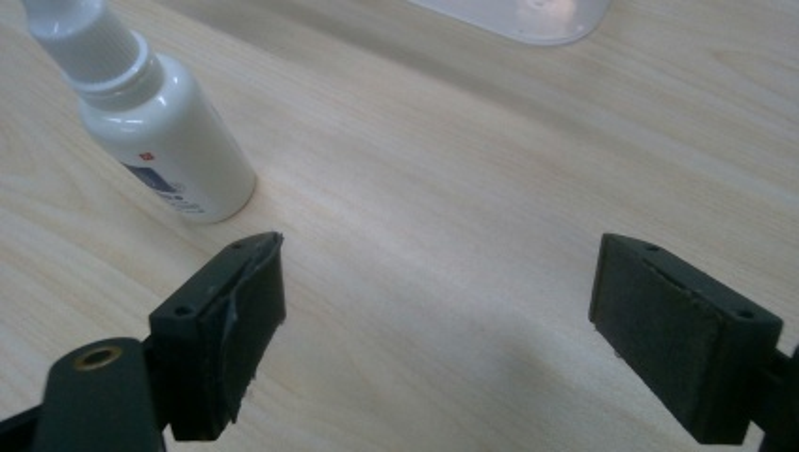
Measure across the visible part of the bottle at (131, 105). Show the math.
Physical size ≈ 2.9 cm
Endpoints: (96, 141), (176, 61)
Apparent size = √((176 − 96)² + (141 − 61)²) = 113 px
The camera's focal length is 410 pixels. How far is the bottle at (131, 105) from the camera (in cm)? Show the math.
Distance = focal length × physical size ÷ apparent size = 410 × 2.9 ÷ 113 = 10.5 cm
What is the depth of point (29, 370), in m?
0.128
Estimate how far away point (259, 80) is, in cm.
17.4
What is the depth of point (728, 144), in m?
0.154
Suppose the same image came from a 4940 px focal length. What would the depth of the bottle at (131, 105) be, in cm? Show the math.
Distance = focal length × physical size ÷ apparent size = 4940 × 2.9 ÷ 113 = 126.8 cm
